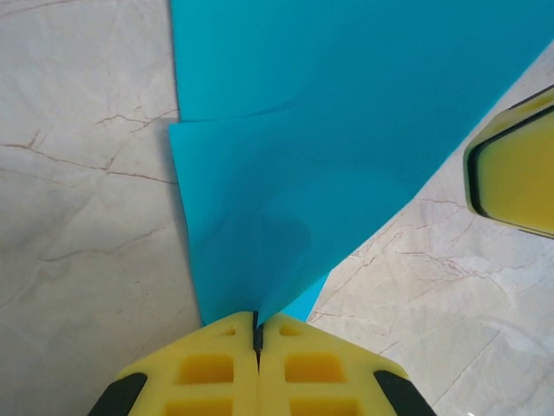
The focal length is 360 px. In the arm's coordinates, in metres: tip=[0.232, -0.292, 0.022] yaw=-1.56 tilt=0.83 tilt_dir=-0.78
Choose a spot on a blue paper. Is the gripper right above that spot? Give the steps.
Blue paper: at (331, 93)
Where the gripper would land: (246, 329)
Error right in the image ≈ 0.026 m
Error up in the image ≈ 0.069 m
Image right, in the arm's axes = (cos(yaw), sin(yaw)) = (cos(-1.56), sin(-1.56)) = (0.011, -1.000)
Image up, in the arm's axes = (-sin(yaw), cos(yaw)) = (1.000, 0.011)
Move = error right · image right + error up · image up = 0.026 · (0.011, -1.000) + 0.069 · (1.000, 0.011) = (0.069, -0.025) m
New position = tip + move = (0.232, -0.292) + (0.069, -0.025) = (0.301, -0.317) m
Distance to move = √(0.069² + (-0.025)²) = 0.073 m
Lined up (within 0.02 m)? 0.073 ≥ 0.02, so no
